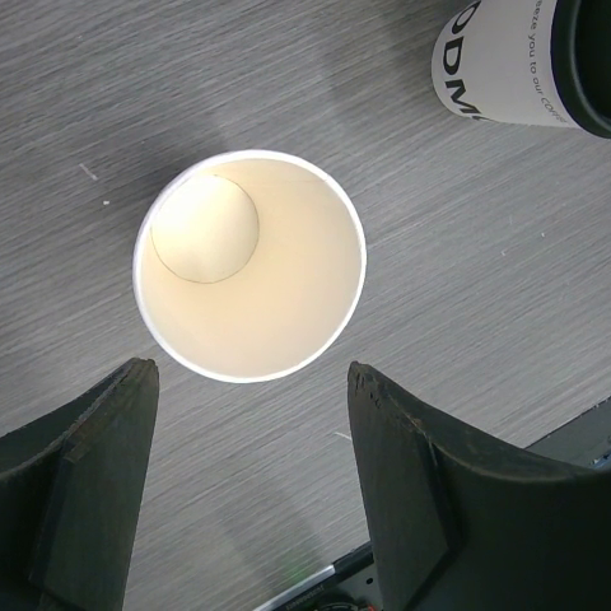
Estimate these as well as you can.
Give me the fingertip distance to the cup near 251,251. About 5.9 in straight-line.
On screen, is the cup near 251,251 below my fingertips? No.
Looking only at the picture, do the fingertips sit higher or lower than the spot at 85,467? The fingertips are higher in the picture.
